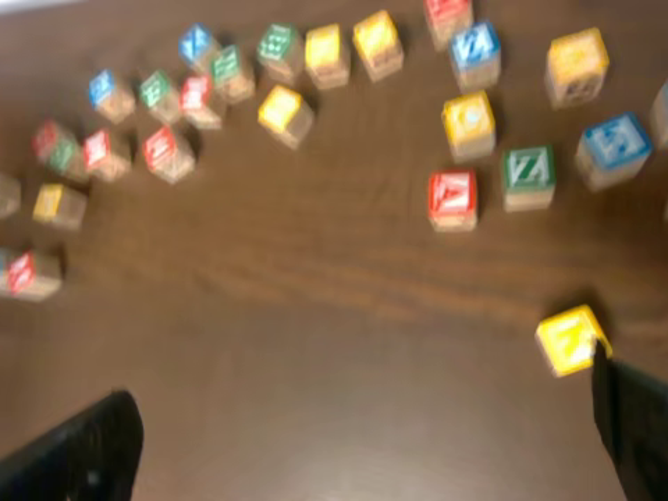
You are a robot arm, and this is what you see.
State the distance between the gripper fingertips and the green-edged block seen at (528, 176). Answer in meters.
0.24
How far must the fingertips go to be at the yellow block seen at (568, 333) (meters)?
0.21
